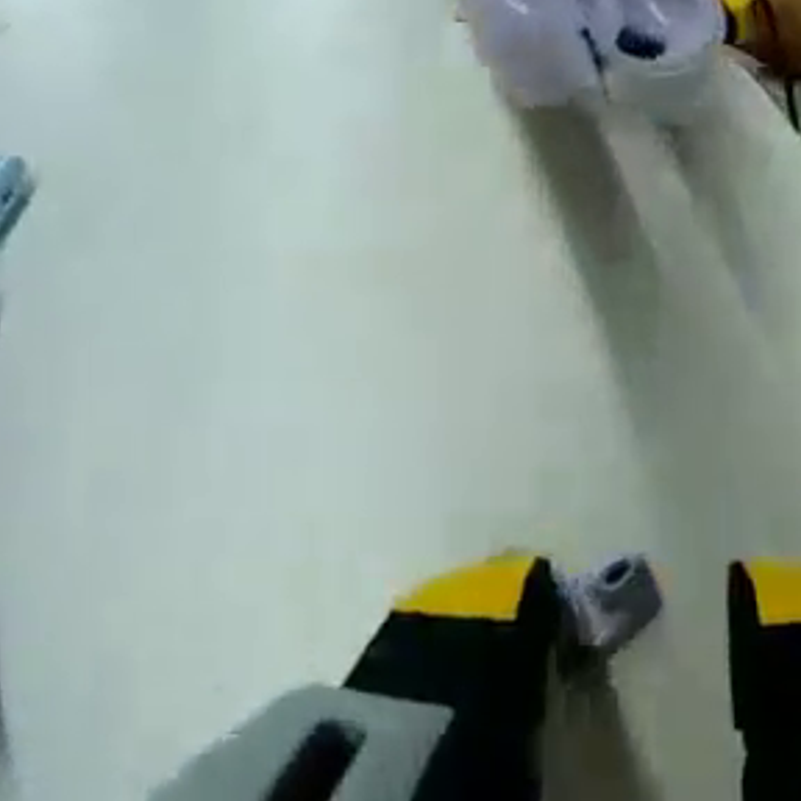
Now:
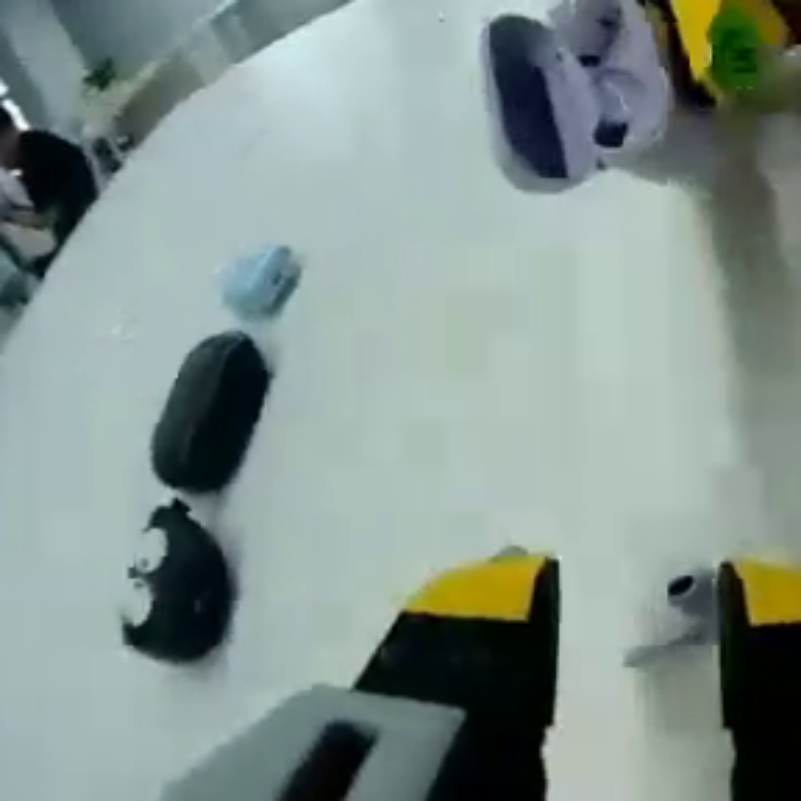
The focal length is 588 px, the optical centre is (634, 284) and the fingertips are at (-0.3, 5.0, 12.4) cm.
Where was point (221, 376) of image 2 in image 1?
out of view
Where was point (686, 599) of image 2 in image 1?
[610, 593]
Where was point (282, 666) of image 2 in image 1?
[79, 759]
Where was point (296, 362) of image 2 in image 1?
[20, 316]
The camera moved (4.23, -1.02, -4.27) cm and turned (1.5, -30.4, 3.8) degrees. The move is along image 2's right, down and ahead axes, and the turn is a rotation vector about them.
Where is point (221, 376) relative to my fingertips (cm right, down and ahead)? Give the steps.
Match in image 1: out of view, so can't triangulate
Depth ≈ 23.1 cm
Right of the camera ≈ -20.1 cm
Down from the camera ≈ 4.5 cm
Offset = (right, down, depth) - fingertips = (-20.1, 4.5, 23.1) - (-0.3, 5.0, 12.4) = (-19.8, -0.5, 10.7) cm
Between the fingers? no
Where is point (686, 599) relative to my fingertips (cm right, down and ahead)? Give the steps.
Match in image 1: (610, 593)
Lens distortion: noticeable, but triangulation still works here
Corrected for the turn = (610, 593) rotated by (-1.5, 30.4, -3.8) degrees = (976, 649)
Disparity in x = 976 - 686 = 290 px
Pixels from centre = 976 - 634 = 342 px
Depth = (focal length × move right - pixels from centre × move ahead) / disparity = (588 × 4.23 - 342 × (-4.27)) / 290 = (2487.24 - (-1460.34)) / 290 = 3947.58 / 290 = 13.6 cm
Right of the camera ≈ 1.3 cm
Down from the camera ≈ 8.1 cm
Offset = (right, down, depth) - fingertips = (1.3, 8.1, 13.6) - (-0.3, 5.0, 12.4) = (1.6, 3.1, 1.2) cm
Between the fingers? no
